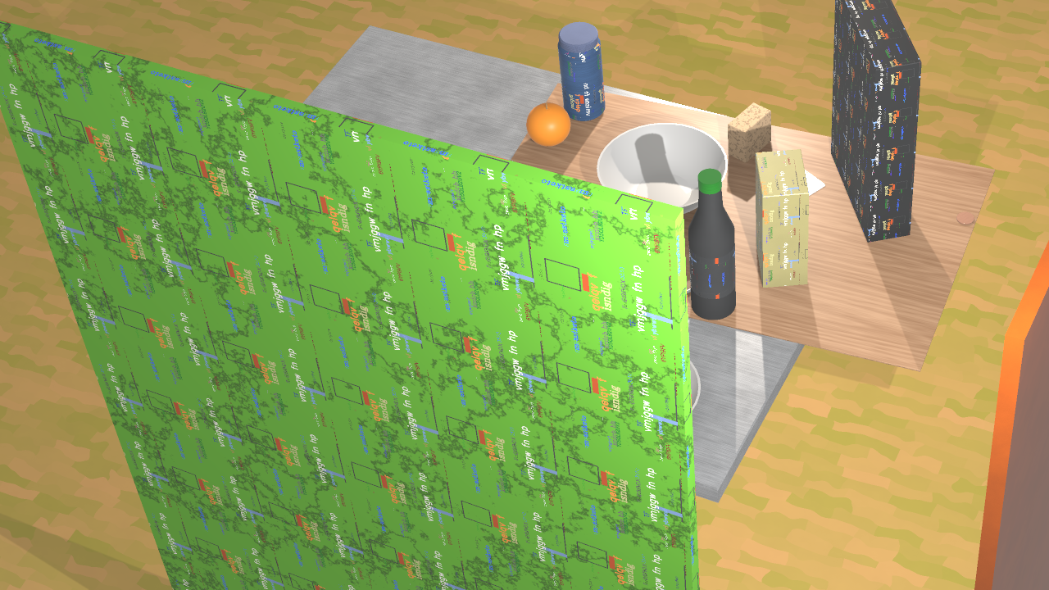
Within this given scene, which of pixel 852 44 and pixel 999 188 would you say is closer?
pixel 852 44

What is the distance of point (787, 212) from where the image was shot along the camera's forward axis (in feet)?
8.49

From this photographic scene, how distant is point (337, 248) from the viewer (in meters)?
2.30

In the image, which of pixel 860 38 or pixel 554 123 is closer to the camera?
pixel 860 38

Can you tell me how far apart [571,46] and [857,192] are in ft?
1.52

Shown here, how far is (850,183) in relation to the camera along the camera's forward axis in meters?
2.77

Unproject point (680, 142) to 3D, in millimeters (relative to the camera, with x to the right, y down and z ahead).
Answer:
(225, -219, 2860)

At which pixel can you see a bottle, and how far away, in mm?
[711, 251], 2563 mm

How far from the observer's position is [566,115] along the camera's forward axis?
2.90m

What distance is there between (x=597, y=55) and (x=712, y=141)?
0.21m

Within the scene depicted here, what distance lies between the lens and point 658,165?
2.87 meters

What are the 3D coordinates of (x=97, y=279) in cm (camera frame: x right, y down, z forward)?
(-55.6, -2.1, 259.3)

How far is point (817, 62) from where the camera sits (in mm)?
4185

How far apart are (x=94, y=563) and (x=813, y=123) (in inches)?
66.13

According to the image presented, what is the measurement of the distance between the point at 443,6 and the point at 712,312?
1.96 m

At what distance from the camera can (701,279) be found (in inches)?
102.57

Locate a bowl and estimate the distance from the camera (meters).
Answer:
(660, 162), 2.867 meters

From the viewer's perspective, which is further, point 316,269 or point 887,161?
point 887,161

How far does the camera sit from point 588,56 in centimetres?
287.1
